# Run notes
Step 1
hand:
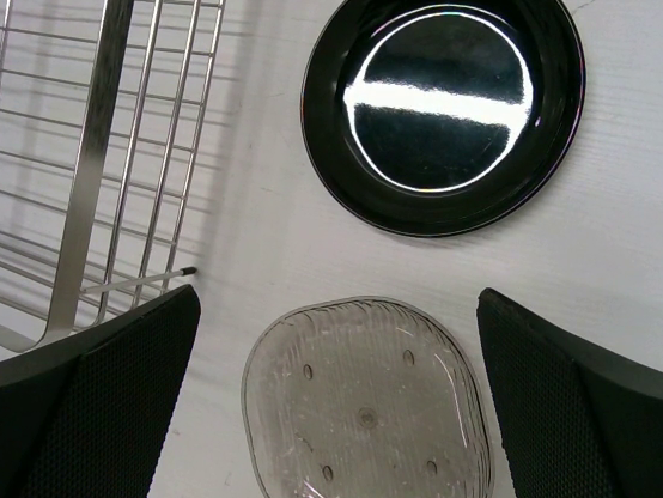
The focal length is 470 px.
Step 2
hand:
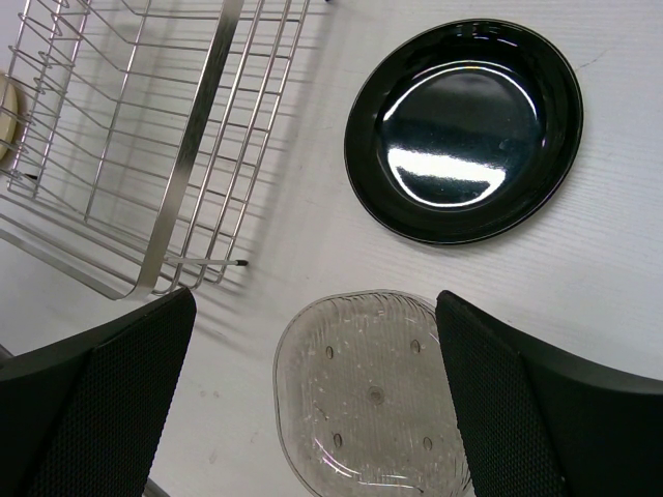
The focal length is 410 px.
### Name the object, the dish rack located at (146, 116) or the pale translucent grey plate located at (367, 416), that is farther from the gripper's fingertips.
the dish rack

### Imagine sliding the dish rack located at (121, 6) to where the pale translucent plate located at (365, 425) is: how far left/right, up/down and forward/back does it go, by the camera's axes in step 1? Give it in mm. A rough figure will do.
right 109 mm, down 212 mm, forward 74 mm

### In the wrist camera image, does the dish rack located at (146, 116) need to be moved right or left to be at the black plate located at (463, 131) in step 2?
right

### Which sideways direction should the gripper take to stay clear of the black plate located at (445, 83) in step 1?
left

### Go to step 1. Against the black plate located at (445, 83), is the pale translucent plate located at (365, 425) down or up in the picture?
down

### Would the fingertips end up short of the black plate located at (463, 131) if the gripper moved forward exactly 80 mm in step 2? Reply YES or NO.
YES

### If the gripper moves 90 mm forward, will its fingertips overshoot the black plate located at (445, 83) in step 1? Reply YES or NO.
NO

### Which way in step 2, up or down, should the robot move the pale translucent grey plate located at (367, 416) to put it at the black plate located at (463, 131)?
up

